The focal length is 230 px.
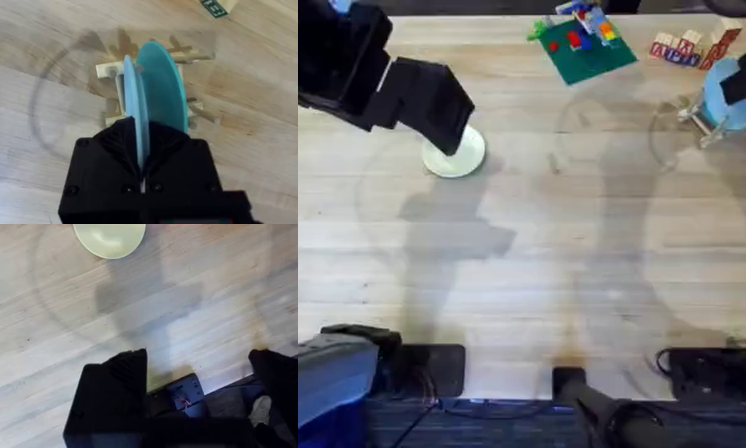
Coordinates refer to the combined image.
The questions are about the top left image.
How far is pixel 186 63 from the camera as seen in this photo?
0.29 meters

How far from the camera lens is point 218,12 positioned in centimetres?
27.3

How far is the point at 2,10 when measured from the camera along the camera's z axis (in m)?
0.23

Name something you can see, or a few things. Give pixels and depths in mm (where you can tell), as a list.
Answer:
- darker teal plate (162, 81)
- small light-wood dowel rack (114, 70): 257 mm

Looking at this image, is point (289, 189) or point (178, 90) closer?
point (178, 90)

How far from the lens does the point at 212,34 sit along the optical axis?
295 millimetres

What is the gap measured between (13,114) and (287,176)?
1.364 feet

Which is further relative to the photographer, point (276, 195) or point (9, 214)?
point (276, 195)

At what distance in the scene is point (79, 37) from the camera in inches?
10.12

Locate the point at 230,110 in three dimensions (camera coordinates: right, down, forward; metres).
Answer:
(0.115, -0.002, 0.327)

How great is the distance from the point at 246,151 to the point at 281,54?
0.483 ft

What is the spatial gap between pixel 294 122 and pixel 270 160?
69 millimetres

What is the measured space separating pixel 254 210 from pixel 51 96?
0.36m

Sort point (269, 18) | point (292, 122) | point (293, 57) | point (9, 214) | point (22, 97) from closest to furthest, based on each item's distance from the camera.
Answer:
point (22, 97) → point (9, 214) → point (269, 18) → point (293, 57) → point (292, 122)

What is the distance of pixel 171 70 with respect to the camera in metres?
0.20

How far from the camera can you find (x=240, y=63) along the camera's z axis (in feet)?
1.03

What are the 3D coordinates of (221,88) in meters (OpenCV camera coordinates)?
(0.100, -0.033, 0.316)

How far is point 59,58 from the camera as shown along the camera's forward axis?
257 mm
